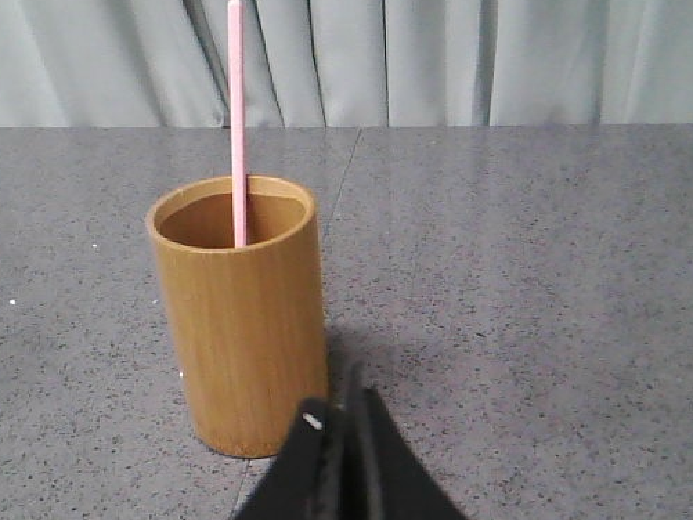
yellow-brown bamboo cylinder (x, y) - (244, 325)
